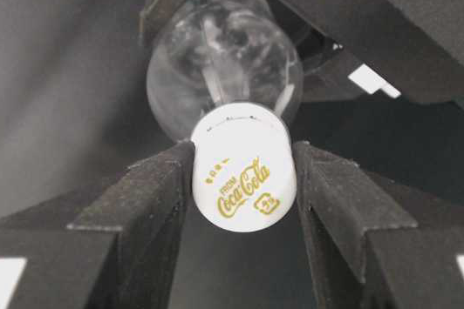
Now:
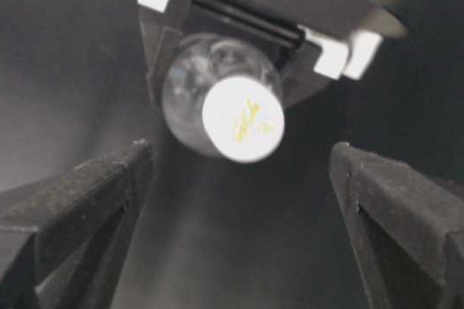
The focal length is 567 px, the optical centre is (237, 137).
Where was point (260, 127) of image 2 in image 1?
[260, 200]
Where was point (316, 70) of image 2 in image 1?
[350, 77]
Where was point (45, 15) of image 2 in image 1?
out of view
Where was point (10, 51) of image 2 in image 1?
out of view
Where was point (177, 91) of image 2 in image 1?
[172, 67]
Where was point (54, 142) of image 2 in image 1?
[15, 39]
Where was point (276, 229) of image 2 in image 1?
hidden
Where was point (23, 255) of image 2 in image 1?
on the gripper
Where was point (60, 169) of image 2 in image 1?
[16, 71]
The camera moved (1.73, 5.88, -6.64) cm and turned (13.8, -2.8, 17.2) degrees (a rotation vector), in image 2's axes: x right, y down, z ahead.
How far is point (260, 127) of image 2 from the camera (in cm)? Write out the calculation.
Match in image 1: (260, 200)
Lens distortion: small
With the camera's turn undone = (260, 200) rotated by (-13.8, 2.8, -17.2) degrees = (330, 329)
Parallax in y = 329 - 127 = 202 px
Pixels from centre = 329 - 137 = 192 px
Depth = (focal length * move down - pixels from centre * move ahead) / parallax = (567 * 5.88 - 192 * (-6.64)) / 202 = (3333.96 - (-1274.88)) / 202 = 4608.84 / 202 = 22.8 cm
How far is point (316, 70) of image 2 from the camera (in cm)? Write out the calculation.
Match in image 1: (350, 77)
Lens distortion: small
With the camera's turn undone = (350, 77) rotated by (-13.8, 2.8, -17.2) degrees = (376, 177)
Parallax in y = 177 - 70 = 107 px
Pixels from centre = 177 - 137 = 40 px
Depth = (focal length * move down - pixels from centre * move ahead) / parallax = (567 * 5.88 - 40 * (-6.64)) / 107 = (3333.96 - (-265.6)) / 107 = 3599.56 / 107 = 33.6 cm
